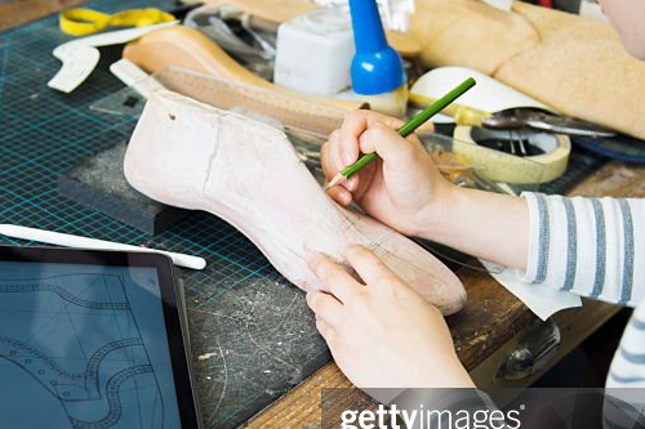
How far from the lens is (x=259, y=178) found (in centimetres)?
86

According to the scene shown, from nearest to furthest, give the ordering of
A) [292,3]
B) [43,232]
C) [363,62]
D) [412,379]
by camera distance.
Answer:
[412,379] < [43,232] < [363,62] < [292,3]

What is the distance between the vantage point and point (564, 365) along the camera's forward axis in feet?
4.94

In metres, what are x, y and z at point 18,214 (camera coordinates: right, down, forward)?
(-0.27, 0.00, 0.92)

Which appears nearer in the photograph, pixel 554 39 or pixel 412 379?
pixel 412 379

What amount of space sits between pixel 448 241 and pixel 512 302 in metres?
0.08

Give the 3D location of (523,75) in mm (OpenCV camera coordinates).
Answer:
(214, -149, 1189)

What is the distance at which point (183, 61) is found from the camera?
3.78ft

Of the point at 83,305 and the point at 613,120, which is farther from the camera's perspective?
the point at 613,120

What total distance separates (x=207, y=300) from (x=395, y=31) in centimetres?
54

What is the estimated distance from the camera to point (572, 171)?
43.9 inches

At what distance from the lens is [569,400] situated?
1.11m

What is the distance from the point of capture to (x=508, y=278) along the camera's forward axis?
36.8 inches

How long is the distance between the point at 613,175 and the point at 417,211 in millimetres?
279

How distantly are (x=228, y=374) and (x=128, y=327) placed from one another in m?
0.08

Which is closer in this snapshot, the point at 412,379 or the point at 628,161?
the point at 412,379

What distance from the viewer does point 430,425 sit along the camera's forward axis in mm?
717

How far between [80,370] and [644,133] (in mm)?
671

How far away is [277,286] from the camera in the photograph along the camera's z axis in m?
0.86

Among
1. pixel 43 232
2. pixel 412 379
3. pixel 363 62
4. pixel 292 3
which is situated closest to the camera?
pixel 412 379

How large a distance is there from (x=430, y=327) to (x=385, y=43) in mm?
419

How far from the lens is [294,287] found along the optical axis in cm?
86

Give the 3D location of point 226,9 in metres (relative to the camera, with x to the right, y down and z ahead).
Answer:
(-0.12, -0.25, 1.30)
